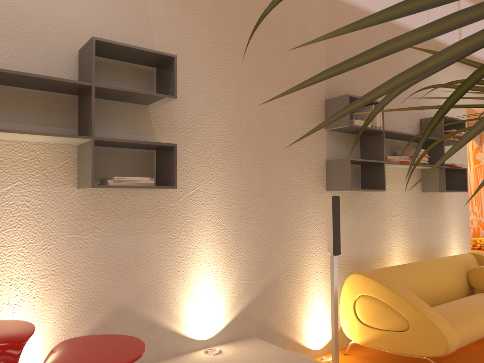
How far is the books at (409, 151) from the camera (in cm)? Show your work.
Edge pixels: (395, 151), (423, 151)
Physical size ≈ 28.3 cm
Apparent size = 423 − 395 = 28 px
Focal length ≈ 420 px
Depth = focal length × physical size / apparent size = 420 × 28.3 / 28 = 424.5 cm
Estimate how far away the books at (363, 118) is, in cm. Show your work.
Edge pixels: (350, 121), (374, 121)
Physical size ≈ 21.2 cm
Apparent size = 374 − 350 = 24 px
Depth = focal length × physical size / apparent size = 420 × 21.2 / 24 = 371.0 cm
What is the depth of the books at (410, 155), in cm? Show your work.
Edge pixels: (396, 154), (428, 155)
Physical size ≈ 31.3 cm
Apparent size = √((428 − 396)² + (155 − 154)²) = 32 px
Depth = focal length × physical size / apparent size = 420 × 31.3 / 32 = 410.8 cm
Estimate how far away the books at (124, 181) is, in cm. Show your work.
Edge pixels: (100, 181), (154, 182)
Physical size ≈ 30.4 cm
Apparent size = √((154 − 100)² + (182 − 181)²) = 54 px
Depth = focal length × physical size / apparent size = 420 × 30.4 / 54 = 236.4 cm
